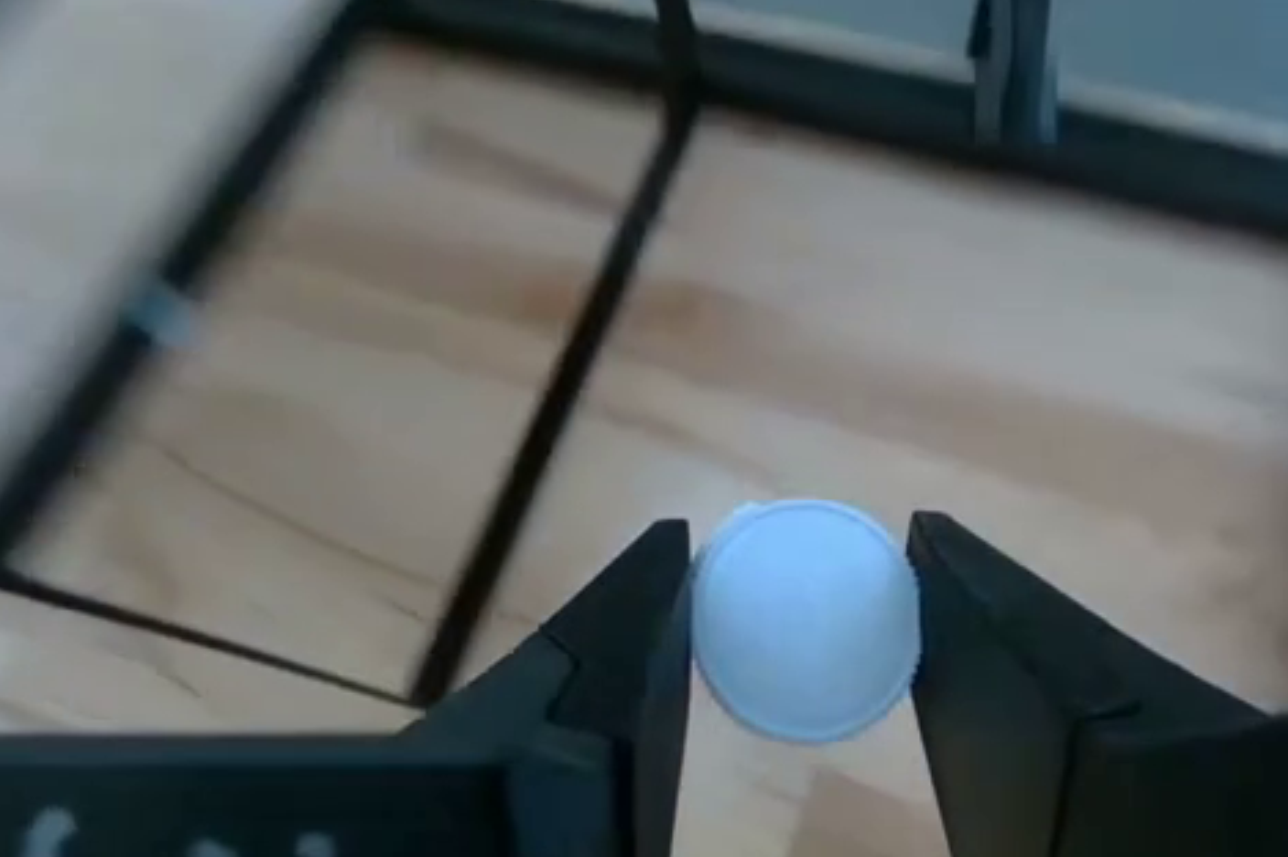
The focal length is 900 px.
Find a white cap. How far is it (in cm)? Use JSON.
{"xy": [808, 605], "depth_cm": 9.7}
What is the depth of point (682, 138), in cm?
29.9
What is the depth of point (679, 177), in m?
0.292
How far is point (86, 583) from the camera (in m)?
0.253
